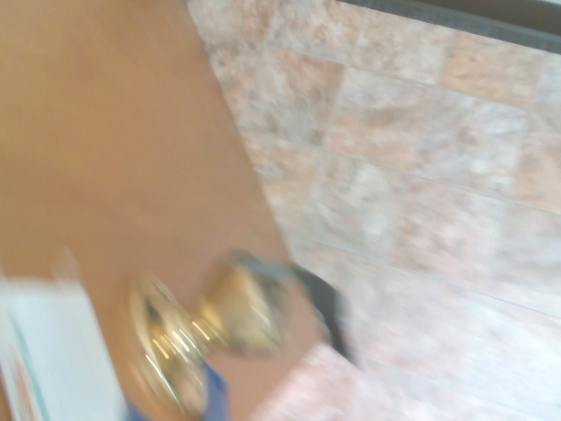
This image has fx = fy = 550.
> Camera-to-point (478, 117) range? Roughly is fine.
Maybe 1181 mm.
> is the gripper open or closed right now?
Can't tell, the gripper's fingers aren't clearly visible in this view.
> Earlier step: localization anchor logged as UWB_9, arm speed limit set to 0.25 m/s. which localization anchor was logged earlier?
The logged anchor was UWB_9.
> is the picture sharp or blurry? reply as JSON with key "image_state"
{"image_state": "blurry"}
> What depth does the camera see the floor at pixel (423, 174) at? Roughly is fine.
About 1176 mm.
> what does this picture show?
A blurry view of a brown wooden door with a shiny brass knob, above a floor with a beige and pinkish tile pattern.
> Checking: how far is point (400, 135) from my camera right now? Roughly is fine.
1193 mm or so.
